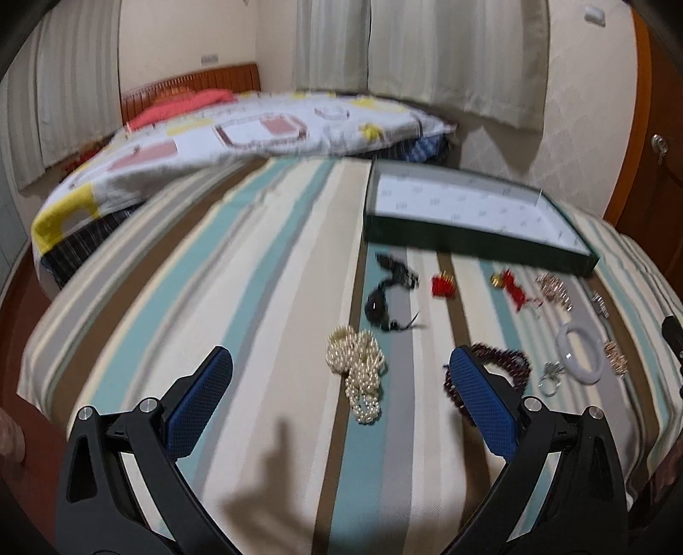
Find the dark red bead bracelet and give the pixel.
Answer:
(506,363)

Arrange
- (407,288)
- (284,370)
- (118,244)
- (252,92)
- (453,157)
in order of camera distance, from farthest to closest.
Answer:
(252,92), (453,157), (118,244), (407,288), (284,370)

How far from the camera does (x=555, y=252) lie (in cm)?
23.8

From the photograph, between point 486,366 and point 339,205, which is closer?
point 486,366

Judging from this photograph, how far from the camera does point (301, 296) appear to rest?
0.22 meters

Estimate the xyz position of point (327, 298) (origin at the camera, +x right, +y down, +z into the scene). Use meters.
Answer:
(-0.012, 0.020, 0.220)

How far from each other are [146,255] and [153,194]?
0.989 ft

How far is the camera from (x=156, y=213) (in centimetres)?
34.4

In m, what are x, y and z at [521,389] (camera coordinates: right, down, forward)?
(0.132, 0.084, 0.147)

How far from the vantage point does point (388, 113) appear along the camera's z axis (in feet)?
2.75

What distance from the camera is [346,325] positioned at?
200mm

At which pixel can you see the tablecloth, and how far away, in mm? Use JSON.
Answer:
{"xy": [265, 273], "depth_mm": 241}

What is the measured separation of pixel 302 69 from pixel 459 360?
1.87 metres

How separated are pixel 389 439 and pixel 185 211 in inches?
15.37

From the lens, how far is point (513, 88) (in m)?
0.57

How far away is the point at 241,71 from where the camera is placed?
1872 millimetres

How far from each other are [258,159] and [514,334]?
1.850 ft

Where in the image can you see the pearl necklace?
(357, 367)

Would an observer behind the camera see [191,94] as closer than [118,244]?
No

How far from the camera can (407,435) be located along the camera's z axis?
135 mm

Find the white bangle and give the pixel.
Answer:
(581, 352)
